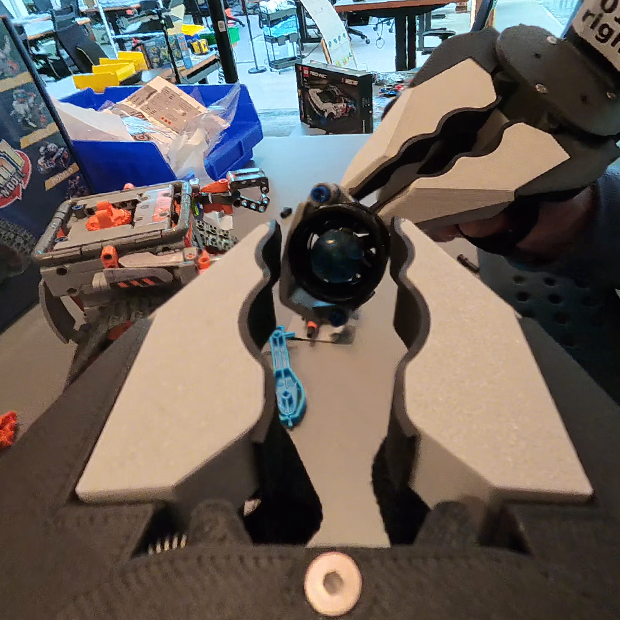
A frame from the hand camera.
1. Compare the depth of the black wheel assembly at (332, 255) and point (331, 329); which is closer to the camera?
Pretty sure it's the black wheel assembly at (332, 255).
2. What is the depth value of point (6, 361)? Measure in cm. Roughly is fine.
Roughly 39 cm from the viewpoint.
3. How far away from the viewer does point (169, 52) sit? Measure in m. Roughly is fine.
The depth is 2.89 m.
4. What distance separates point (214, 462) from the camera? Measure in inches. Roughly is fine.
That's 3 in.
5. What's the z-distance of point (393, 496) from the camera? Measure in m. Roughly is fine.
Point (393, 496) sits about 0.26 m away.
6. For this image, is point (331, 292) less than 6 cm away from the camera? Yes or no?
No.
